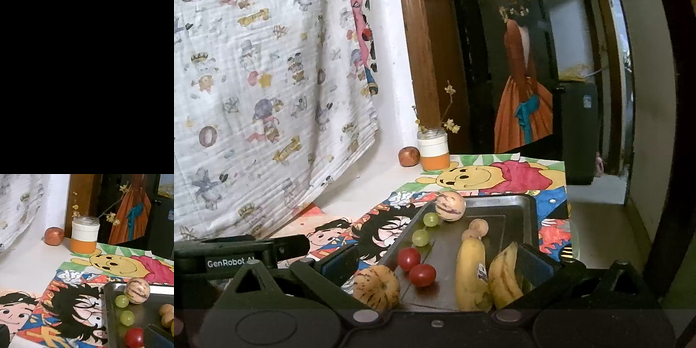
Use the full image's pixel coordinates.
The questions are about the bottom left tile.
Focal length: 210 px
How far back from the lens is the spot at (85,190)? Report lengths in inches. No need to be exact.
around 27in

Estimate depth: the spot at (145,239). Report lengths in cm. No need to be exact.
around 159cm

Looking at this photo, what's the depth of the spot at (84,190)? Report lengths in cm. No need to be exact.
around 68cm

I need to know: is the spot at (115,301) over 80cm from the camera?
no

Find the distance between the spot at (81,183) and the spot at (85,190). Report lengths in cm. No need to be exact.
around 3cm

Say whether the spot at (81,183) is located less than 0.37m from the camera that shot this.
no

